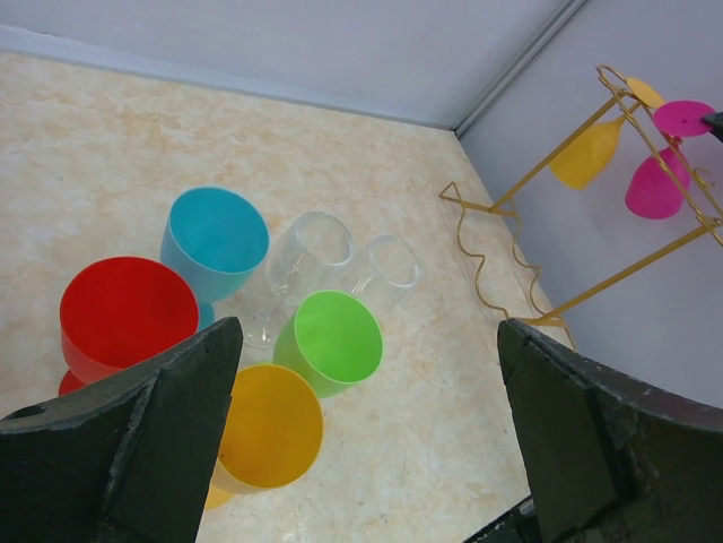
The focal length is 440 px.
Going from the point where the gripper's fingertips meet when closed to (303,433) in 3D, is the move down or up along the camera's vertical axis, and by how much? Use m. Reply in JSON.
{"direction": "down", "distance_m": 0.101}

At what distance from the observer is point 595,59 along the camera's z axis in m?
0.828

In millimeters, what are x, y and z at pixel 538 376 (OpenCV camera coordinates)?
(44, 27, 113)

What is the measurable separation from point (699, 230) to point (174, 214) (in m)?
0.611

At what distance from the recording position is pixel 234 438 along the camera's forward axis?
37.7 cm

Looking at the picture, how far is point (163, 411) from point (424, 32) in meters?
0.839

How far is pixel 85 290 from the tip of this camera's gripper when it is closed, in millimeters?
238

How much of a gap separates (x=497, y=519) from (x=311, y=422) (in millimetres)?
366

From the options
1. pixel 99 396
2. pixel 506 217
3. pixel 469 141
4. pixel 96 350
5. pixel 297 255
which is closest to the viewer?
pixel 99 396

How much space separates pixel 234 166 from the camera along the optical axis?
621 mm

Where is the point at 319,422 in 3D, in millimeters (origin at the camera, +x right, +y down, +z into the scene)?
(-35, 109, 320)

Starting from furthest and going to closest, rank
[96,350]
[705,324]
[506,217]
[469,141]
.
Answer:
[469,141] → [506,217] → [705,324] → [96,350]

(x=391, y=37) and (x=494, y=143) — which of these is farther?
(x=494, y=143)

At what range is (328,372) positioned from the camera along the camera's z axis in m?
0.418

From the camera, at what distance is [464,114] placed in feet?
3.378

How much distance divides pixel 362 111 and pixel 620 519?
0.885m

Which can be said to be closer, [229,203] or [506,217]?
[229,203]

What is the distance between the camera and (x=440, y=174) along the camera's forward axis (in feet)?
2.932

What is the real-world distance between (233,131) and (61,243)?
298 mm

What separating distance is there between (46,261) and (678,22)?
972 millimetres

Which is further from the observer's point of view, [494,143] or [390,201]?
[494,143]

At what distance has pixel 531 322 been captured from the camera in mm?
796

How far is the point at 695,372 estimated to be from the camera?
740mm

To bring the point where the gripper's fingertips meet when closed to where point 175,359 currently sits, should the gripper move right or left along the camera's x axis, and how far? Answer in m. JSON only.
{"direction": "left", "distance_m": 0.047}

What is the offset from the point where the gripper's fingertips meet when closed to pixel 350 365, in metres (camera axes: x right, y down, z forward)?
(-0.016, 0.064, 0.246)

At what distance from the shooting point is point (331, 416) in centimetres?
50.5

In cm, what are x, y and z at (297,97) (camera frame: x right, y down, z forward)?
(-12.4, -31.1, 78.6)
